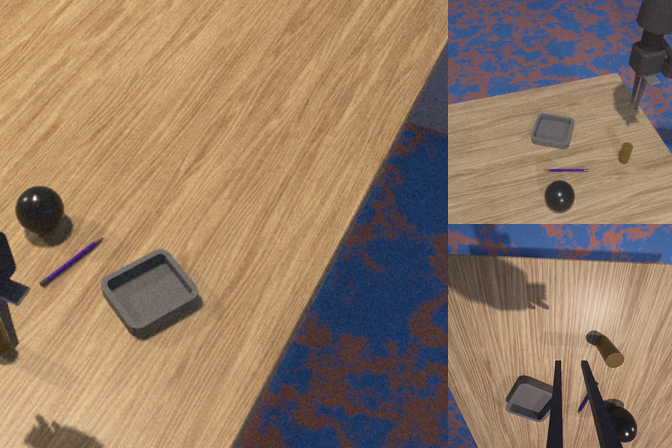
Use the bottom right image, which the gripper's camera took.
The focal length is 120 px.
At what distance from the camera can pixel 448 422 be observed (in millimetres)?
1418

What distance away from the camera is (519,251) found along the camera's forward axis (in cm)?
71.8

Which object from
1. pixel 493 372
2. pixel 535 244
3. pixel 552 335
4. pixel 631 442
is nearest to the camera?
pixel 552 335

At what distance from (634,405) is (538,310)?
12.71 inches

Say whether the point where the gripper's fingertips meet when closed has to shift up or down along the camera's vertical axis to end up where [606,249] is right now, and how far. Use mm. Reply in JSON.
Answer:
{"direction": "up", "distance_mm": 541}

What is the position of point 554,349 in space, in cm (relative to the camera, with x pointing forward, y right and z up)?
(22.8, -1.0, -2.6)

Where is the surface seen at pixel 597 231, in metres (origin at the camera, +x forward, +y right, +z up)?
(0.680, 0.213, 0.598)

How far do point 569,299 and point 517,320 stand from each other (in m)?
0.095

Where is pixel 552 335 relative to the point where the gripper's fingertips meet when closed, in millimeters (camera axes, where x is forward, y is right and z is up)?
(115, -23, 23)

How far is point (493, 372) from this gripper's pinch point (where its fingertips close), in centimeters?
21.8

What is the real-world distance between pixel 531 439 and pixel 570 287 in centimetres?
43.5

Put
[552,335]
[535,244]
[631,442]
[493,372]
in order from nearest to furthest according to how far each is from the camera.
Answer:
1. [552,335]
2. [493,372]
3. [631,442]
4. [535,244]

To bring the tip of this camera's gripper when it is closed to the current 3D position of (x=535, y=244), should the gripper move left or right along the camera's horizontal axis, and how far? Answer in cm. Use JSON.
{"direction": "left", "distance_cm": 15.2}

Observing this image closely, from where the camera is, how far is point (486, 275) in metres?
0.174

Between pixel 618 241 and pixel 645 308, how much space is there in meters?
0.746

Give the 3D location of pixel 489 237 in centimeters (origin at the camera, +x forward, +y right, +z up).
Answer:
(68.8, -40.5, 56.9)

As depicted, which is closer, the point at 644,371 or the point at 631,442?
the point at 644,371

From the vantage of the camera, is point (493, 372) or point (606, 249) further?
point (606, 249)

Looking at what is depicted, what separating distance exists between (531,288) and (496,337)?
11.0 cm

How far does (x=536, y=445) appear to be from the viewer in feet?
1.224

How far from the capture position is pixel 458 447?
65.40 inches

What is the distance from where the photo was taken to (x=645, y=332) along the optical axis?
0.702ft

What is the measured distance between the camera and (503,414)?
0.308 meters

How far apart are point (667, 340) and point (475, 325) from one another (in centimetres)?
34.7

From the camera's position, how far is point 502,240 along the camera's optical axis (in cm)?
69.4

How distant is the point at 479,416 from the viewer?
0.310 meters
